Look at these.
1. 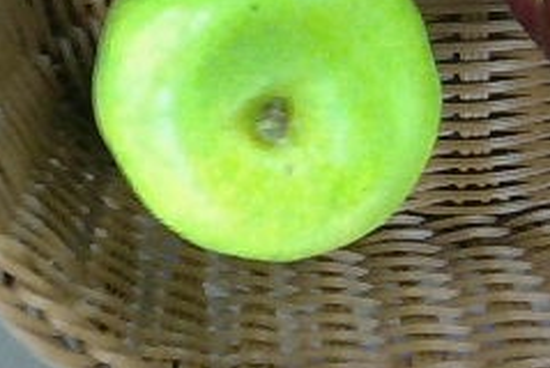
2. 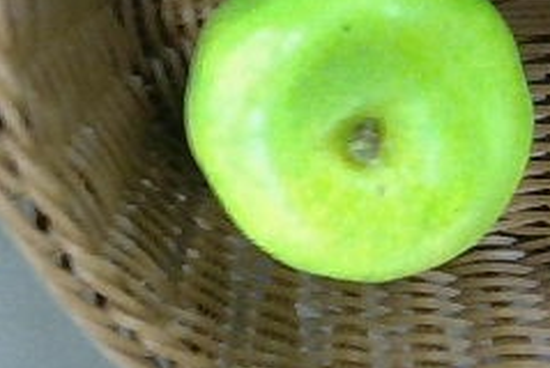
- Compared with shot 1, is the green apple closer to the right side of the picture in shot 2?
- Yes.
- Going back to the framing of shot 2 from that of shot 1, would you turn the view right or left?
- Left.
